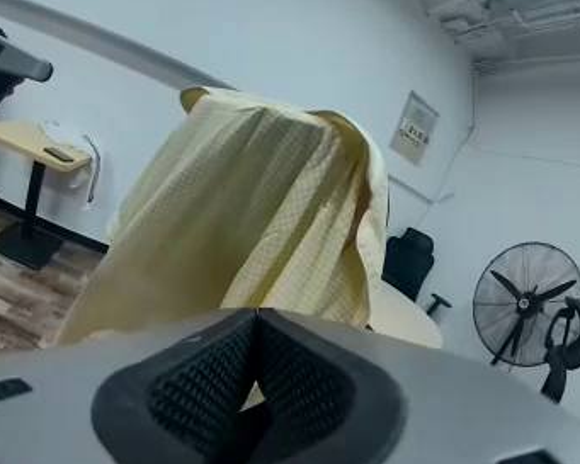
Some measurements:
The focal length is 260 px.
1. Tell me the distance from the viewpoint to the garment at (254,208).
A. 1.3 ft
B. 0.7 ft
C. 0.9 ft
C. 0.9 ft
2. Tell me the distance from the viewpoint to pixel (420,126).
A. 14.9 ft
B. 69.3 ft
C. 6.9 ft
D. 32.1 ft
C. 6.9 ft
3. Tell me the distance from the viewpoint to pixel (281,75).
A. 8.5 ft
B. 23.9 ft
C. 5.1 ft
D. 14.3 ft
C. 5.1 ft
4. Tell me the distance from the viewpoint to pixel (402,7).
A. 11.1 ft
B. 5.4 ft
B. 5.4 ft
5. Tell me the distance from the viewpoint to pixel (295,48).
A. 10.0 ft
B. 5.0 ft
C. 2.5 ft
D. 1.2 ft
B. 5.0 ft
